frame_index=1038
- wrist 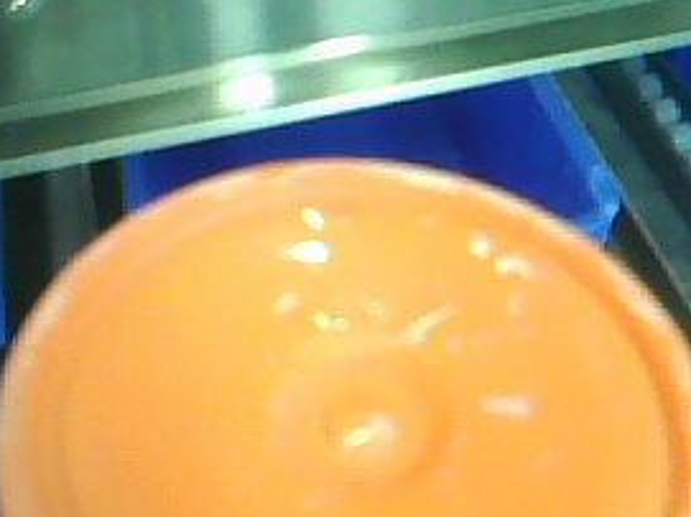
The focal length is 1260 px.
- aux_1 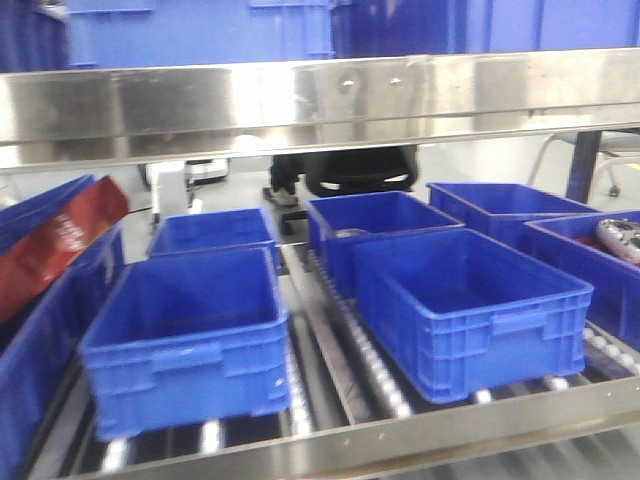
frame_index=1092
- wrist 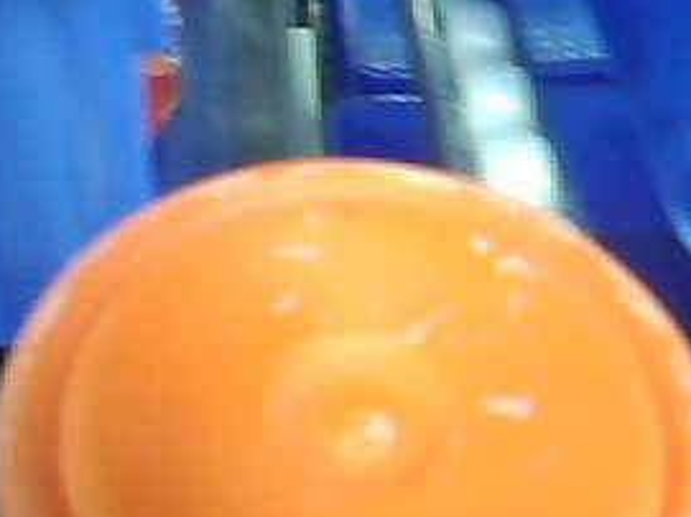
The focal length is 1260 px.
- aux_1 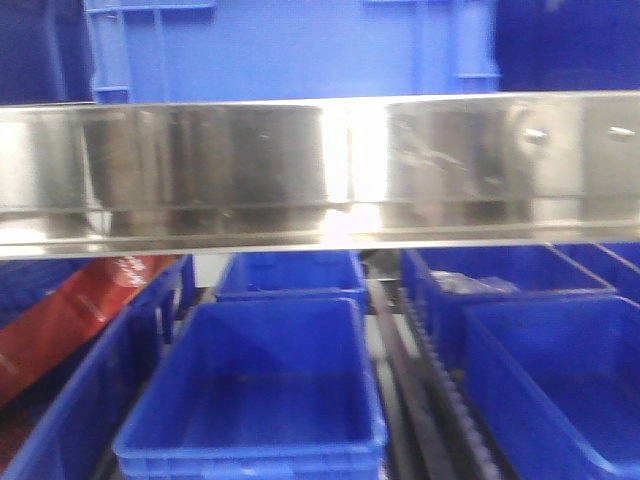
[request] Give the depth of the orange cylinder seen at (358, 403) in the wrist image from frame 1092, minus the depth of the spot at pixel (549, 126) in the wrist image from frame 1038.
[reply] -0.824m
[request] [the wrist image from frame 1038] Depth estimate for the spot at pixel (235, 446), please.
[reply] Around 0.085m
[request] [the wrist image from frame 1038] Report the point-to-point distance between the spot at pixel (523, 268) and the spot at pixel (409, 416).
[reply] Around 0.016m
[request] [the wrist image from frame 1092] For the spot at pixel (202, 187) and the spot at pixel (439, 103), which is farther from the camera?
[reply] The spot at pixel (439, 103)
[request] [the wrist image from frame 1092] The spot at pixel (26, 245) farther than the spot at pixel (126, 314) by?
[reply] Around 0.148m
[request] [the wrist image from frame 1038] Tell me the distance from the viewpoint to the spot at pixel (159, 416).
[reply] Around 0.086m
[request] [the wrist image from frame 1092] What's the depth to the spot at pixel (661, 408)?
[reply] Around 0.087m
